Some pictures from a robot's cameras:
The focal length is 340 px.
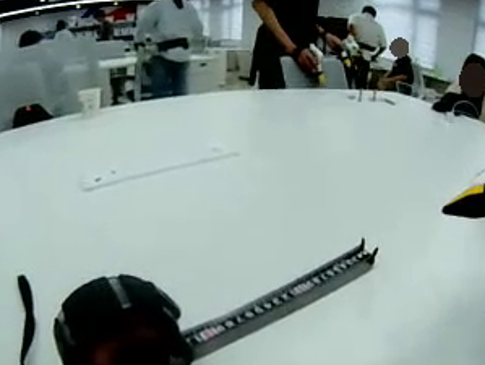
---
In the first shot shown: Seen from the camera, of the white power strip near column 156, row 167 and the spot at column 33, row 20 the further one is the spot at column 33, row 20.
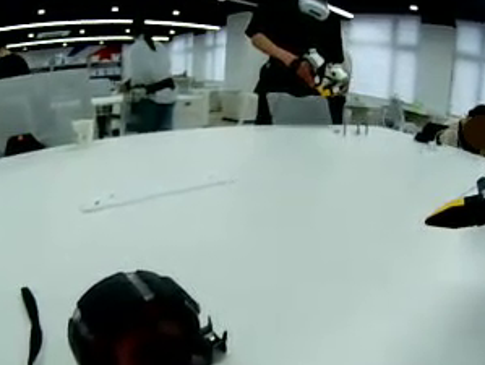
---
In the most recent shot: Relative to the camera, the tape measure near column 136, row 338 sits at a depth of 17.0 cm.
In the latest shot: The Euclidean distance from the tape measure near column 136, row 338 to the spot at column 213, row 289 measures 17.1 cm.
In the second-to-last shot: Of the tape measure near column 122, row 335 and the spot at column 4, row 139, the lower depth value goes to the tape measure near column 122, row 335.
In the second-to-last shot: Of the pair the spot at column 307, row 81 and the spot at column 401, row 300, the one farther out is the spot at column 307, row 81.
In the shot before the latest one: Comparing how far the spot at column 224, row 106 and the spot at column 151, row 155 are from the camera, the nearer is the spot at column 151, row 155.
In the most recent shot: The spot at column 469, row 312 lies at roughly 30.5 cm from the camera.
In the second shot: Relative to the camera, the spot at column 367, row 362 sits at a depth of 24.4 cm.
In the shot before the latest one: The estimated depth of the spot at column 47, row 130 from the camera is 86.4 cm.
